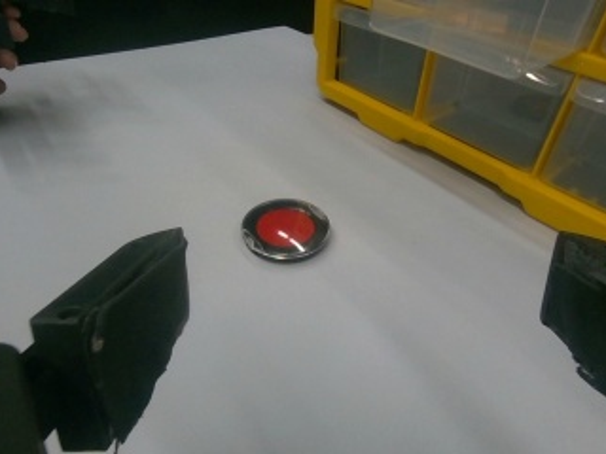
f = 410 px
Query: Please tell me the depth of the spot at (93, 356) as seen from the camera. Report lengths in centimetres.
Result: 6.4
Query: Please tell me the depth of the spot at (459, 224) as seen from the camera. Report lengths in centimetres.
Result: 30.8
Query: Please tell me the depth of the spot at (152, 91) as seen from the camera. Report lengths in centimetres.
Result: 47.8
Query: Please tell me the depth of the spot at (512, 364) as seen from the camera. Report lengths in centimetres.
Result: 21.6
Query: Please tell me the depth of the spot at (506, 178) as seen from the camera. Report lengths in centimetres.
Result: 32.3
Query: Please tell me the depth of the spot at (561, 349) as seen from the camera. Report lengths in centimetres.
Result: 22.4
